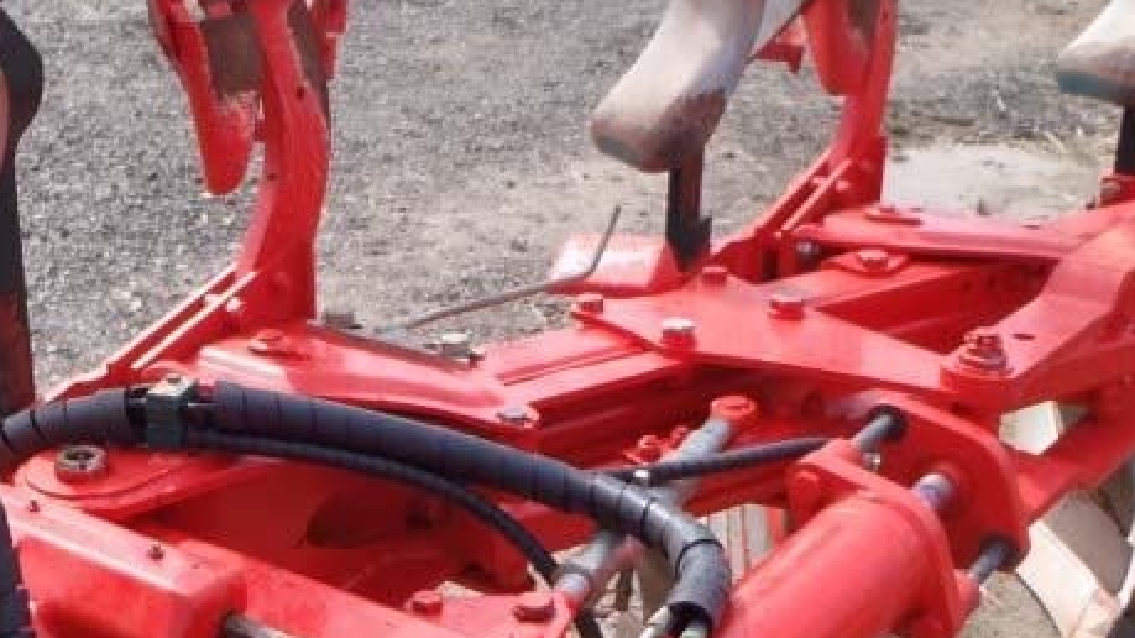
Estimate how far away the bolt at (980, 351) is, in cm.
179.4
